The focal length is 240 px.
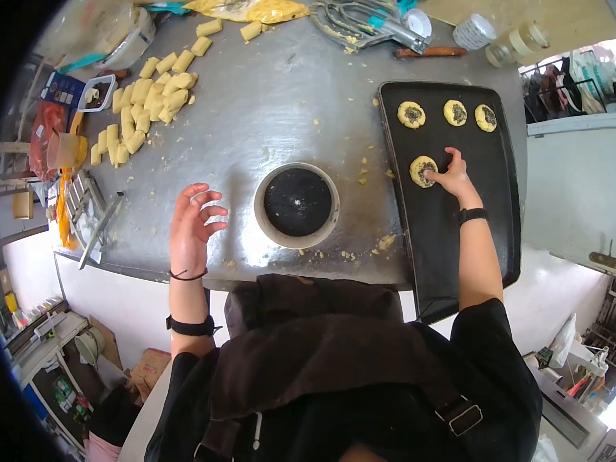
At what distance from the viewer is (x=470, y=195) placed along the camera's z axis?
15.18 inches

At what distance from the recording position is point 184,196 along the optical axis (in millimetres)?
314

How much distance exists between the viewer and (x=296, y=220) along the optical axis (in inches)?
19.22

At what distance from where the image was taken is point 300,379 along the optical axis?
17.6 cm

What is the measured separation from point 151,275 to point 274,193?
0.414 m

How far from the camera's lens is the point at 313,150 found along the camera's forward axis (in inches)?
19.22

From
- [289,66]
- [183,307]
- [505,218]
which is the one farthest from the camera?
[505,218]

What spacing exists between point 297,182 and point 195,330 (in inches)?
13.54

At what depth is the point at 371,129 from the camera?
480mm

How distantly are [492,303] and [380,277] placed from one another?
0.943ft

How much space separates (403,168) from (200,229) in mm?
429

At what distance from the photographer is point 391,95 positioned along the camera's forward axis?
451mm

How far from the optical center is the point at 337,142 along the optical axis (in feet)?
1.587

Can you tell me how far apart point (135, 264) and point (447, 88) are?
0.951 meters

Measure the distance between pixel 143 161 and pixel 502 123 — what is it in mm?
981

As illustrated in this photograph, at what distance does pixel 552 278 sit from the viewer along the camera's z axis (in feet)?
4.658

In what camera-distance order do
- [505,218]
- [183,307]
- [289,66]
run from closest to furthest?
[183,307]
[289,66]
[505,218]

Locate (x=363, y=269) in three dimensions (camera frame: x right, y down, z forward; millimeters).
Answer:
(128, 90, 538)

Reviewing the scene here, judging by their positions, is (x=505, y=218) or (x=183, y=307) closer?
(x=183, y=307)

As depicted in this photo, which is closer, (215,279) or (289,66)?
(289,66)

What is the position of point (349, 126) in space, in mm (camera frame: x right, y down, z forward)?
(84, -227, 476)

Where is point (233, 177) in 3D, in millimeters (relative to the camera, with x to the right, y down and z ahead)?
(-165, -116, 494)
